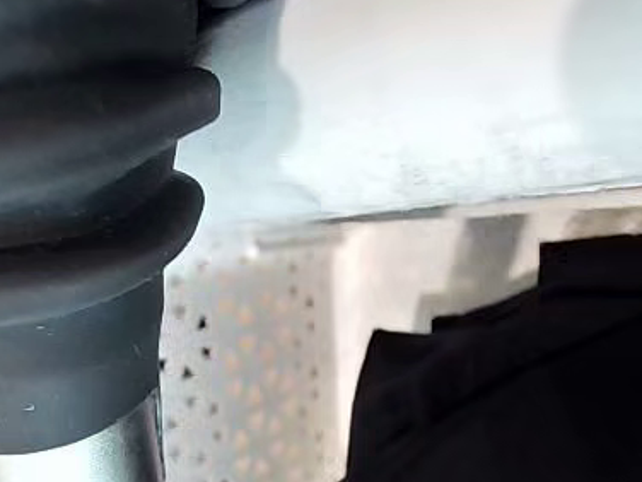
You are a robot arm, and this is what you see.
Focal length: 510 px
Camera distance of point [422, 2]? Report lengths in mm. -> Close to 61 mm.
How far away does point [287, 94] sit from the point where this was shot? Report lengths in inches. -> The camera is 3 in from point [287, 94].
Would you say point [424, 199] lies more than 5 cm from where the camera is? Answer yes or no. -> yes
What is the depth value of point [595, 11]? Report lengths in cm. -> Close to 6 cm.
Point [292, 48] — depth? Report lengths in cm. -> Estimated at 7 cm.
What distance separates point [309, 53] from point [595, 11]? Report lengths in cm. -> Close to 3 cm.
